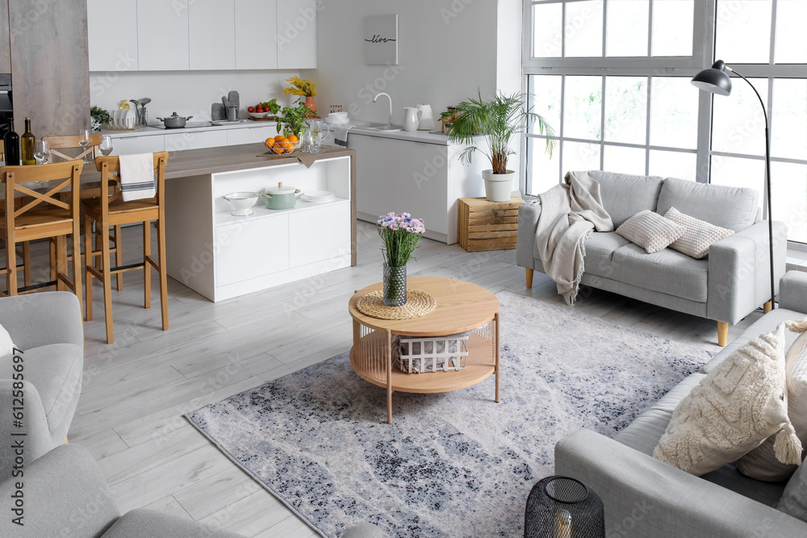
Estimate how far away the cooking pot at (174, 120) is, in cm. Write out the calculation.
Edges: (156, 118), (192, 117)
Actual span ≈ 31.0 cm
Apparent span = √((192 - 156)² + (118 - 117)²) = 36 px
Focal length ≈ 730 px
Distance from the camera = focal length × actual span / apparent span = 730 × 31.0 / 36 = 628.6 cm
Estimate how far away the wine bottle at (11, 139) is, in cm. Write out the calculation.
Edges: (11, 118), (12, 165)
Actual span ≈ 24.3 cm
Apparent span = √((12 - 11)² + (165 - 118)²) = 47 px
Distance from the camera = focal length × actual span / apparent span = 730 × 24.3 / 47 = 377.4 cm
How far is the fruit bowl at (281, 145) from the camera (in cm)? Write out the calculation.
Edges: (264, 143), (298, 141)
Actual span ≈ 22.1 cm
Apparent span = √((298 - 264)² + (143 - 141)²) = 34 px
Distance from the camera = focal length × actual span / apparent span = 730 × 22.1 / 34 = 474.5 cm
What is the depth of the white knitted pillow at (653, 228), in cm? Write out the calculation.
Edges: (615, 231), (684, 228)
Actual span ≈ 39.4 cm
Apparent span = √((684 - 615)² + (231 - 228)²) = 69 px
Distance from the camera = focal length × actual span / apparent span = 730 × 39.4 / 69 = 416.8 cm
